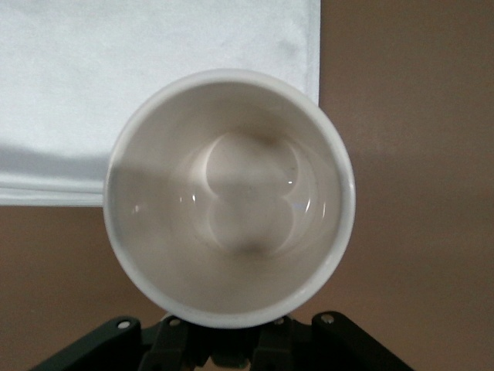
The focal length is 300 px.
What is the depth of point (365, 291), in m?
0.301
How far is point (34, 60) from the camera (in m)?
0.283
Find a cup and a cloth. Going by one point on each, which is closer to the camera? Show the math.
Cup: pixel (228, 204), depth ≈ 18.2 cm
Cloth: pixel (81, 62), depth ≈ 28.3 cm
Comparison: 18.2 < 28.3
Closer to the camera: cup
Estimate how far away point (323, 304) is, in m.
0.302
